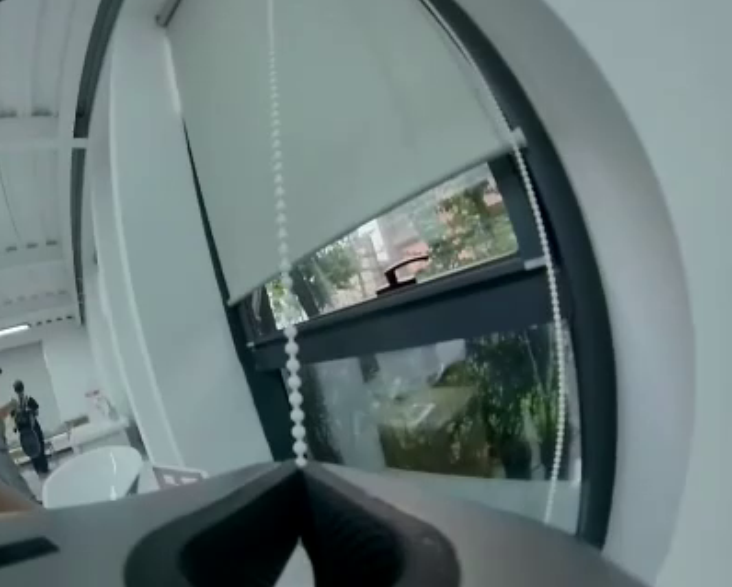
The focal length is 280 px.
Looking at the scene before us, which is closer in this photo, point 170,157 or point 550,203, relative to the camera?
point 550,203

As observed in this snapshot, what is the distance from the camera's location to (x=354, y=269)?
772mm

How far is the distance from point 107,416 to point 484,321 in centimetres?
316.3

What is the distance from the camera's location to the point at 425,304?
43.5 centimetres

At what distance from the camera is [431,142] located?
0.376 m

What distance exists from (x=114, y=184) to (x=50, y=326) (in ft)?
17.169

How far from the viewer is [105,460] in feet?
3.431

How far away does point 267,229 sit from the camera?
58.0cm

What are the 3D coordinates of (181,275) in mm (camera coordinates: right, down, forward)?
(-467, -58, 610)

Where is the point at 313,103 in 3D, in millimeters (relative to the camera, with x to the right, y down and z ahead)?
(-82, -353, 464)

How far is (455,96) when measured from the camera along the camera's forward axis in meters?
0.348

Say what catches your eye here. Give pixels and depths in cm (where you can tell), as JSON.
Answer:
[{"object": "chain", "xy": [289, 348]}, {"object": "blind", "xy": [341, 129], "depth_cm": 44.6}]

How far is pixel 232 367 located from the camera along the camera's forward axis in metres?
0.656

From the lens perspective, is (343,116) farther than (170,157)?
No

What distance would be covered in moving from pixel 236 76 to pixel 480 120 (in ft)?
1.974

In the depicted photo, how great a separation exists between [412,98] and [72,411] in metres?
5.837

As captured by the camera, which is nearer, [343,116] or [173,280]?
[343,116]

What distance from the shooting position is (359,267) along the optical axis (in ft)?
2.500
